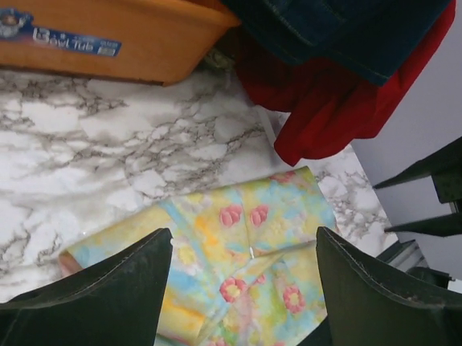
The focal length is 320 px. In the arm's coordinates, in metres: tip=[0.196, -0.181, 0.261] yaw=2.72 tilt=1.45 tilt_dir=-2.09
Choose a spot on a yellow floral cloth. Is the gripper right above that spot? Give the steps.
Yellow floral cloth: at (244, 299)
Spot straight below the gripper: (101, 313)
Error right in the image ~ 0.163 m
Error up in the image ~ 0.033 m
Image right, in the arm's axes = (cos(yaw), sin(yaw)) = (cos(2.72), sin(2.72)) = (-0.912, 0.409)
Image up, in the arm's axes = (-sin(yaw), cos(yaw)) = (-0.409, -0.912)
Move = error right * image right + error up * image up = 0.163 * (-0.912, 0.409) + 0.033 * (-0.409, -0.912) = (-0.162, 0.037) m
Goal = tip + move = (0.196, -0.181) + (-0.162, 0.037) = (0.034, -0.144) m
Length of the move = sqrt((-0.162)**2 + 0.037**2) = 0.166 m
Lined up (within 0.02 m)? 0.166 >= 0.02, so no
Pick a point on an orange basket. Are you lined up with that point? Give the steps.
Orange basket: at (130, 38)
Spot straight below the gripper: (101, 313)
Error right in the image ~ -0.063 m, ignoring height (the point only appears right of the landing spot because of the viewpoint)
Error up in the image ~ 0.279 m
Image right, in the arm's axes = (cos(yaw), sin(yaw)) = (cos(2.72), sin(2.72)) = (-0.912, 0.409)
Image up, in the arm's axes = (-sin(yaw), cos(yaw)) = (-0.409, -0.912)
Move = error right * image right + error up * image up = -0.063 * (-0.912, 0.409) + 0.279 * (-0.409, -0.912) = (-0.057, -0.280) m
Goal = tip + move = (0.196, -0.181) + (-0.057, -0.280) = (0.139, -0.461) m
Length of the move = sqrt((-0.057)**2 + (-0.280)**2) = 0.286 m
Lined up (within 0.02 m)? 0.286 >= 0.02, so no
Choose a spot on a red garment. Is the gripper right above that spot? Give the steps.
Red garment: at (336, 108)
Spot straight below the gripper: (101, 313)
Error right in the image ~ 0.211 m
Error up in the image ~ 0.280 m
Image right, in the arm's axes = (cos(yaw), sin(yaw)) = (cos(2.72), sin(2.72)) = (-0.912, 0.409)
Image up, in the arm's axes = (-sin(yaw), cos(yaw)) = (-0.409, -0.912)
Move = error right * image right + error up * image up = 0.211 * (-0.912, 0.409) + 0.280 * (-0.409, -0.912) = (-0.307, -0.169) m
Goal = tip + move = (0.196, -0.181) + (-0.307, -0.169) = (-0.111, -0.350) m
Length of the move = sqrt((-0.307)**2 + (-0.169)**2) = 0.350 m
Lined up (within 0.02 m)? 0.350 >= 0.02, so no
